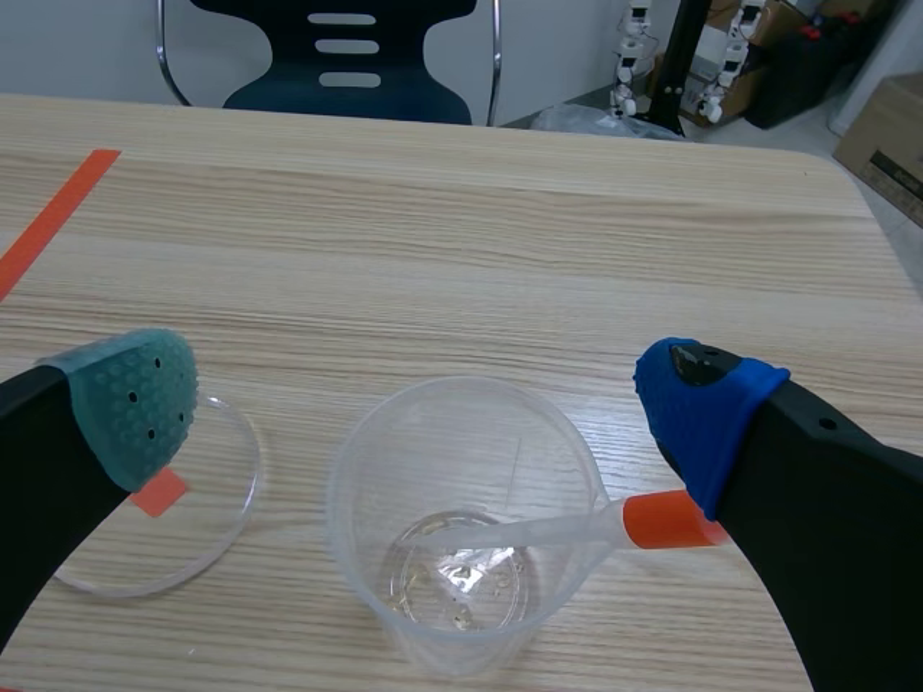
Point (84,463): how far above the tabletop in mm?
159 millimetres

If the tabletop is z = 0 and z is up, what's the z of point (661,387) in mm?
149 millimetres

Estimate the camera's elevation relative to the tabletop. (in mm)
238 millimetres

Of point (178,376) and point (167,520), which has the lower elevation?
point (167,520)

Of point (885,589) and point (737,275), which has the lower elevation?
point (737,275)

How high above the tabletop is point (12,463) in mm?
169 millimetres

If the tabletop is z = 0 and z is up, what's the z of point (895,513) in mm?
176 millimetres

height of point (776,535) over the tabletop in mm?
157 millimetres

